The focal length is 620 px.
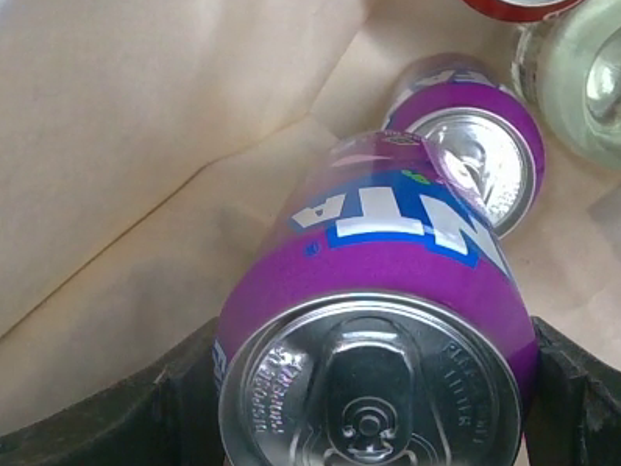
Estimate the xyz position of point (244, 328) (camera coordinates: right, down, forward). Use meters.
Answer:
(-0.011, 0.017, 0.108)

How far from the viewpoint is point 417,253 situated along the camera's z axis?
107mm

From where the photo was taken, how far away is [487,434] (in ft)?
0.35

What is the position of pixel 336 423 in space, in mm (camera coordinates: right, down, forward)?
(5, 34, 107)

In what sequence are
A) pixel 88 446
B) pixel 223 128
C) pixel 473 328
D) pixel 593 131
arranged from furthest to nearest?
pixel 223 128
pixel 593 131
pixel 473 328
pixel 88 446

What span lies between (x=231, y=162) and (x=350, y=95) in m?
0.09

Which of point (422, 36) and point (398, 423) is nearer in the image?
point (398, 423)

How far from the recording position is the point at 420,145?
177 mm

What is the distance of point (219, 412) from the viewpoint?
0.11m

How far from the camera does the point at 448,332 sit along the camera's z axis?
101mm

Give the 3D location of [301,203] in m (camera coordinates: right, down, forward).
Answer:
(-0.002, -0.007, 0.140)

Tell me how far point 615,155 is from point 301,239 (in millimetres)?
139

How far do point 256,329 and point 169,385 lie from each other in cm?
1.7

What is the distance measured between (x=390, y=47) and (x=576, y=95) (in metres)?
0.13

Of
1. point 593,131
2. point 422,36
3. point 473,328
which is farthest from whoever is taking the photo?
point 422,36

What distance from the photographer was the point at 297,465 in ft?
0.37

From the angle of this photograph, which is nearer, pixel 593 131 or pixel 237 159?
pixel 593 131

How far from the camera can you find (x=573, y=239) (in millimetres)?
238

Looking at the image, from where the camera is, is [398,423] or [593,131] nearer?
[398,423]

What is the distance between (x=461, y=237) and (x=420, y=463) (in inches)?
1.69

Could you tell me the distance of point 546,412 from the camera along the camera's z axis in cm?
11.0

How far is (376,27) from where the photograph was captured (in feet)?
1.02
